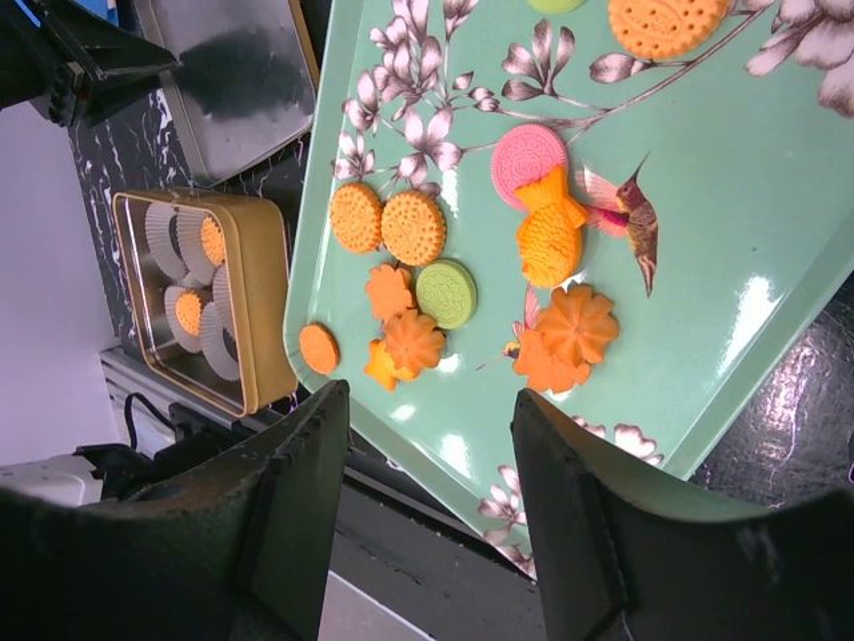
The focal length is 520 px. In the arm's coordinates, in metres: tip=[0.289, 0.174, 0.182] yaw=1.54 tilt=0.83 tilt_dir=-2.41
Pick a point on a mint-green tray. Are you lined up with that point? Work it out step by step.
Mint-green tray: at (745, 174)
Spot straight below the gripper: (620, 285)
Offset right in the image ≈ 0.050 m
Offset up in the image ≈ 0.057 m
Image right, in the arm's axes = (cos(yaw), sin(yaw)) = (cos(1.54), sin(1.54)) = (0.031, 1.000)
Image up, in the arm's axes = (-sin(yaw), cos(yaw)) = (-1.000, 0.031)
Move = offset right × image right + offset up × image up = 0.050 × (0.031, 1.000) + 0.057 × (-1.000, 0.031) = (-0.055, 0.052) m
Target = tip + move = (0.289, 0.174) + (-0.055, 0.052) = (0.234, 0.226) m
Length of the move = √((-0.055)² + 0.052²) = 0.076 m
Lined up (within 0.02 m)? 0.076 ≥ 0.02, so no
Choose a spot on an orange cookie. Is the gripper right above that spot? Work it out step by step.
Orange cookie: at (356, 207)
Spot straight below the gripper: (620, 285)
Offset right in the image ≈ -0.178 m
Offset up in the image ≈ 0.033 m
Image right, in the arm's axes = (cos(yaw), sin(yaw)) = (cos(1.54), sin(1.54)) = (0.031, 1.000)
Image up, in the arm's axes = (-sin(yaw), cos(yaw)) = (-1.000, 0.031)
Move = offset right × image right + offset up × image up = -0.178 × (0.031, 1.000) + 0.033 × (-1.000, 0.031) = (-0.039, -0.177) m
Target = tip + move = (0.289, 0.174) + (-0.039, -0.177) = (0.250, -0.003) m
Length of the move = √((-0.039)² + (-0.177)²) = 0.181 m
Lined up (within 0.02 m)? 0.181 ≥ 0.02, so no
